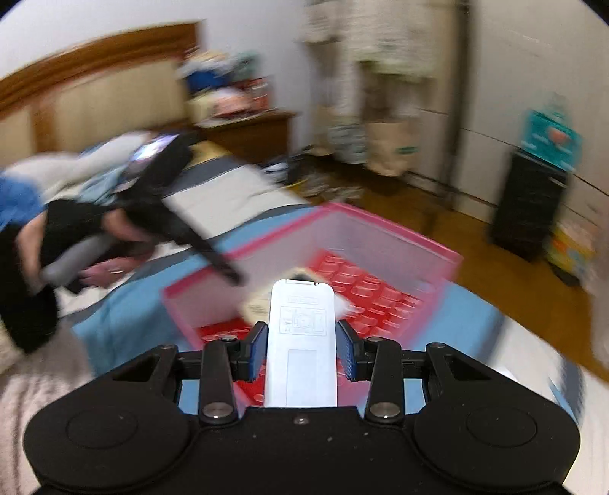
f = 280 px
point [96, 278] further than 10cm from cam
Reply YES or NO.
Answer: YES.
Determine the distance from point [475, 205] to point [455, 279].
Answer: 64.7cm.
Assess if point [478, 274] is at a larger distance from the camera than point [450, 124]. Reply YES or NO.
Answer: NO.
How do point [475, 205] and point [529, 263] compare, which is closer to the camera?
Answer: Point [529, 263].
Assess if point [323, 273] is at a larger distance from the camera than point [455, 279]. Reply YES or NO.
Answer: NO.
I need the actual distance from point [529, 263] to point [96, 278], not the on-screen one.
Answer: 165.8cm.
